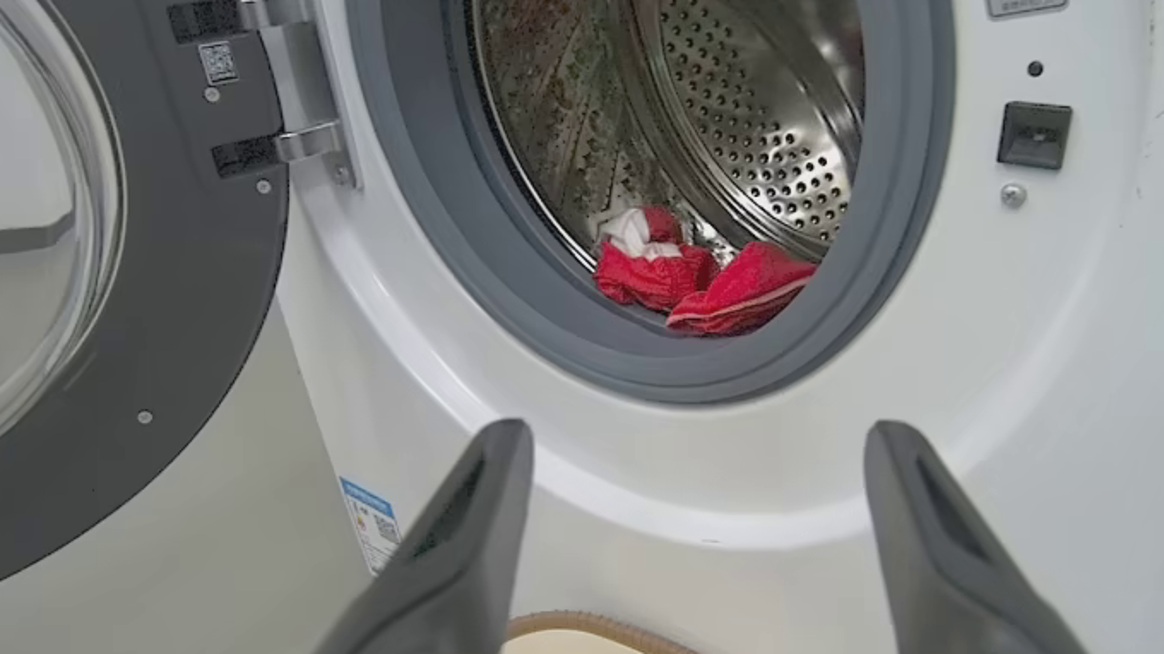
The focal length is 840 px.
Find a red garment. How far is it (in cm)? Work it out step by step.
Position in the image: (760, 281)
Edges: (696, 333), (789, 257)
Apparent size = √((789 − 696)² + (333 − 257)²) = 120 px
True size ≈ 6.9 cm
Depth = focal length × true size ÷ apparent size = 840 × 6.9 ÷ 120 = 48.3 cm
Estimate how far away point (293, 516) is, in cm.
83.2
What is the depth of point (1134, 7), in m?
0.249
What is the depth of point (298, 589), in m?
0.737
